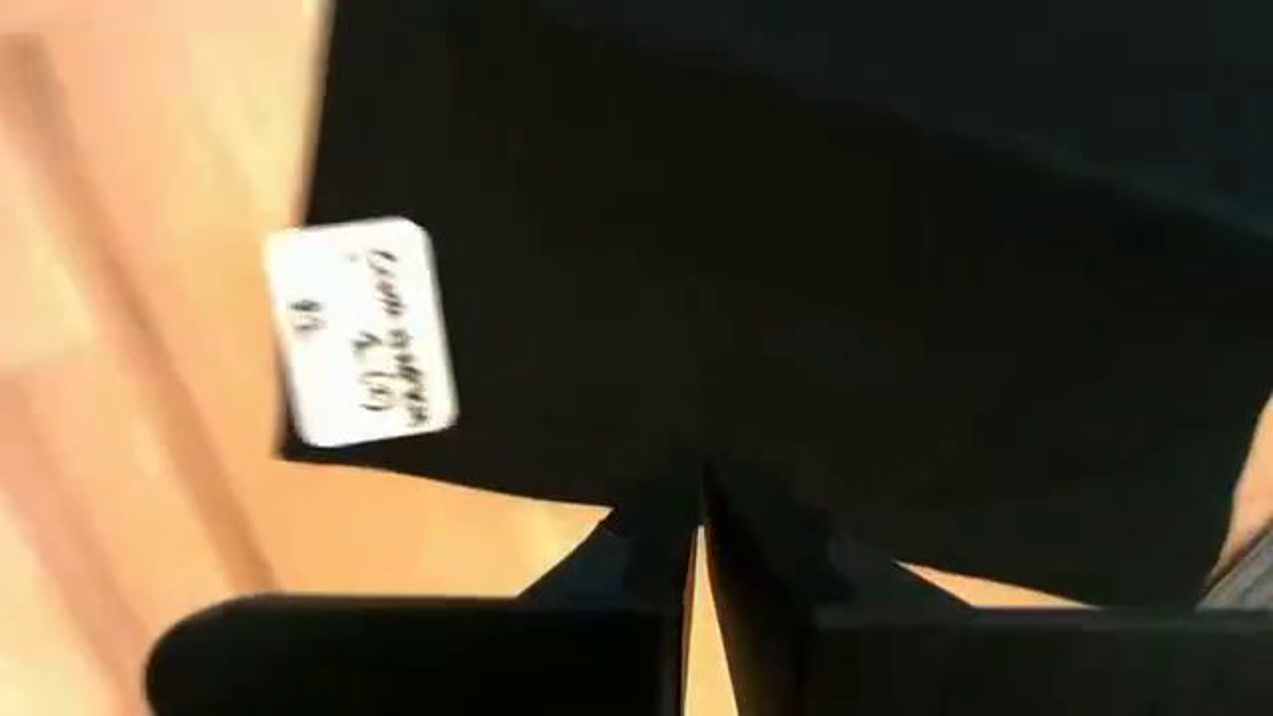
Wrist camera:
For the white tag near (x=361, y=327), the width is 40 mm.
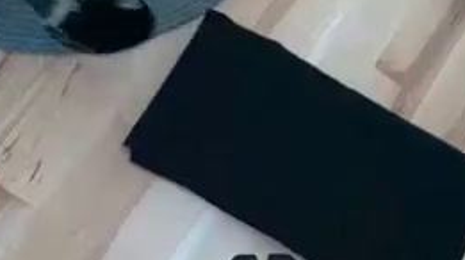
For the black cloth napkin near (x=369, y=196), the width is 117 mm.
